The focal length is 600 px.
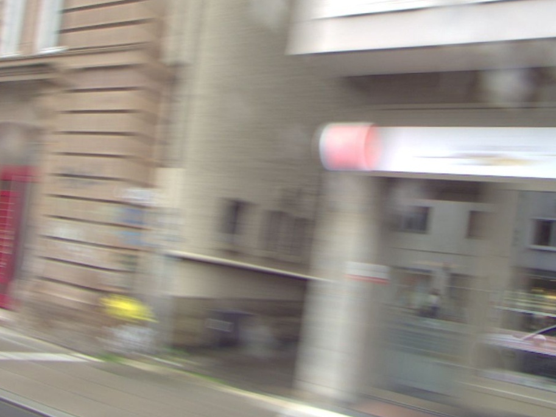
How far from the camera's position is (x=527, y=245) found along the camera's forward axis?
11679 mm

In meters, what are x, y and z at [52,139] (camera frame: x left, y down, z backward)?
(3.20, -0.92, -8.77)

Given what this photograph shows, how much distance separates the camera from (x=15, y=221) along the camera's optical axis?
31.3 feet

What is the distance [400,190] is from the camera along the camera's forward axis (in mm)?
6919

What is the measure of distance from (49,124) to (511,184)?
6.30 metres

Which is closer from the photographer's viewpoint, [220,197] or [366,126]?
[366,126]

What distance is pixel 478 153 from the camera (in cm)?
595

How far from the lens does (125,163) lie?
803 cm

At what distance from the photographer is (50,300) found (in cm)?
837

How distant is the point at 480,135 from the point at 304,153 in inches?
237

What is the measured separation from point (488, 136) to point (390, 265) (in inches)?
70.8

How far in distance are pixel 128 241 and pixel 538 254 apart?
25.8ft

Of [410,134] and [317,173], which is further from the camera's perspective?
[317,173]

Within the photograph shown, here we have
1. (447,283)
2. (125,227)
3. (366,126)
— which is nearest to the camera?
(366,126)

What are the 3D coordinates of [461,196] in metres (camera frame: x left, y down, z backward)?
(-2.01, -0.12, -6.55)

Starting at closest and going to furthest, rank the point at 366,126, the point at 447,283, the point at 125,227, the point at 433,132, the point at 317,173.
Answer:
the point at 433,132 → the point at 366,126 → the point at 125,227 → the point at 447,283 → the point at 317,173

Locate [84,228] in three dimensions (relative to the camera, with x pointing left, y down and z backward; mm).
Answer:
(2627, 268, -8272)

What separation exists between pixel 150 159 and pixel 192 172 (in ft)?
3.07

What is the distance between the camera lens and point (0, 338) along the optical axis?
8.18m

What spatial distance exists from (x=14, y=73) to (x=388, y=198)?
18.7 feet

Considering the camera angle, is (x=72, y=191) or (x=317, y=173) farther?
(x=317, y=173)

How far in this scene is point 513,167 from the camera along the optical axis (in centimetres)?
575

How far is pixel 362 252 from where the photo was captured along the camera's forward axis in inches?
260
